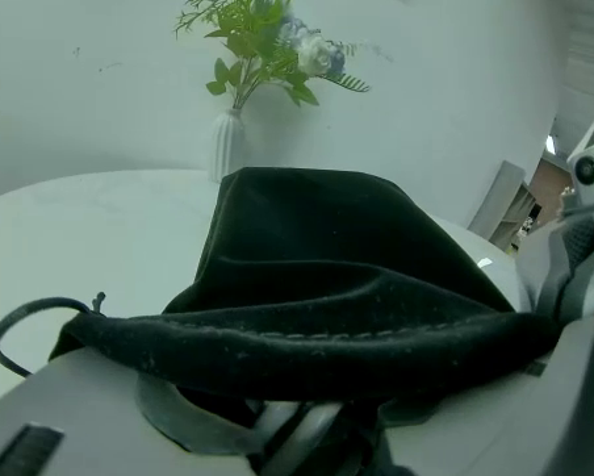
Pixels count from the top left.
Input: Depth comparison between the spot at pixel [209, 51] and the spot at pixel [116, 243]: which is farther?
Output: Of the spot at pixel [209, 51] and the spot at pixel [116, 243], the more distant from the viewpoint is the spot at pixel [209, 51].
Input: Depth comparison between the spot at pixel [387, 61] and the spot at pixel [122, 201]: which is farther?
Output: Of the spot at pixel [387, 61] and the spot at pixel [122, 201], the more distant from the viewpoint is the spot at pixel [387, 61].
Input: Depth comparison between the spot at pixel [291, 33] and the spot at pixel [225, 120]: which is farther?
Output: Of the spot at pixel [291, 33] and the spot at pixel [225, 120], the more distant from the viewpoint is the spot at pixel [225, 120].
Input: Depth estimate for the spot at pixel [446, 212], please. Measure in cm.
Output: Measured from the camera, the spot at pixel [446, 212] is 73.3 centimetres away.
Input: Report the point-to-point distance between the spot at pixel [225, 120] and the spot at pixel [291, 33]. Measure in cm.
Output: The spot at pixel [225, 120] and the spot at pixel [291, 33] are 16.1 centimetres apart.
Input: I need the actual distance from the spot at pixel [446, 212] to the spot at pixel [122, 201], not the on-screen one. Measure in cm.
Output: The spot at pixel [122, 201] lies at a distance from the spot at pixel [446, 212] of about 102.3 centimetres.
